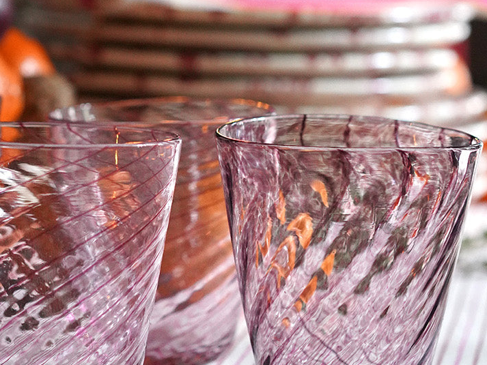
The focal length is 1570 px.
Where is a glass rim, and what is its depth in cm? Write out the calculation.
Position in the image: (371, 147)
Opposite edges: (216, 129), (479, 140)
Size in the image = sqrt((479 - 216)^2 + (140 - 129)^2) = 263 px
Actual size ≈ 9.3 cm
Depth = focal length * actual size / size in the image = 1570 * 9.3 / 263 = 55.5 cm
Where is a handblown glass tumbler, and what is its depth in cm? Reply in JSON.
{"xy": [344, 258], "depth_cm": 52.3}
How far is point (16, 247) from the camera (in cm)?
52.4
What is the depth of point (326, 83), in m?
0.794
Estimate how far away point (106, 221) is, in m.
0.522
